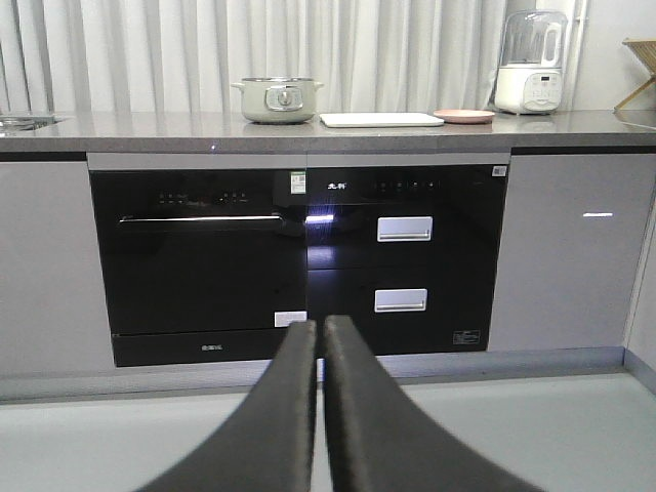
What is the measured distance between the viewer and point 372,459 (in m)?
0.064

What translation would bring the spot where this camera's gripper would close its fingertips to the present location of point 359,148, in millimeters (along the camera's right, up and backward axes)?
(119, 245, -1303)

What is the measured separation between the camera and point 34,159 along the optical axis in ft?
4.461

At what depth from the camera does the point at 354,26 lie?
1939 mm

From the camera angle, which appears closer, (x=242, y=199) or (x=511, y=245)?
(x=242, y=199)

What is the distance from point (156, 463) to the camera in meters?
1.362

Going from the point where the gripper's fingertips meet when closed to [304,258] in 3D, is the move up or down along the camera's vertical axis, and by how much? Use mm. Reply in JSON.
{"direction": "down", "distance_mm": 73}

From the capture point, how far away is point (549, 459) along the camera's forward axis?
137.8 cm

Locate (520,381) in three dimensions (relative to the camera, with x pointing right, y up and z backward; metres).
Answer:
(0.681, -0.527, -1.714)

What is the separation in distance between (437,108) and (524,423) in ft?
3.941

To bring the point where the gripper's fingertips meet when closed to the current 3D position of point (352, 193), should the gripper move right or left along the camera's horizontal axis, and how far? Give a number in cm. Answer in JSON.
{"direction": "right", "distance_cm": 10.3}

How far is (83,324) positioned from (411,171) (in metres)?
1.072

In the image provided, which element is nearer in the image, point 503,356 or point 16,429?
point 16,429

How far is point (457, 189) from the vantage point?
1.500 m

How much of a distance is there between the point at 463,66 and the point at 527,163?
2.242 feet

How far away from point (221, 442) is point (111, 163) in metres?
1.432

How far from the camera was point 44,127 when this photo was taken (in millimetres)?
1510

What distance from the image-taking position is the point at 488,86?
6.691ft

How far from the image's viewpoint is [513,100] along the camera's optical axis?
189.3 cm

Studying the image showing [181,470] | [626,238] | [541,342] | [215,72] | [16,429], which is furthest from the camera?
[215,72]

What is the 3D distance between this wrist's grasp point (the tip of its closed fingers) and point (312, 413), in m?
0.030

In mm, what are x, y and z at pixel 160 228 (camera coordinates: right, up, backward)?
(-444, -10, -1446)

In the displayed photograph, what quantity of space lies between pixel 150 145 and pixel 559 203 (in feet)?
3.935

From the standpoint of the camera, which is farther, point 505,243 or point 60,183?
point 505,243

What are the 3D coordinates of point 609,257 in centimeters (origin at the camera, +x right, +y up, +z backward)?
(92.2, -10.5, -161.5)

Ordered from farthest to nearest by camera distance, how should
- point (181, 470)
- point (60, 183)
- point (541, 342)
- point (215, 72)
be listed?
point (215, 72) → point (541, 342) → point (60, 183) → point (181, 470)

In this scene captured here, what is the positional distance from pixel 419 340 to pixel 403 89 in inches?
38.32
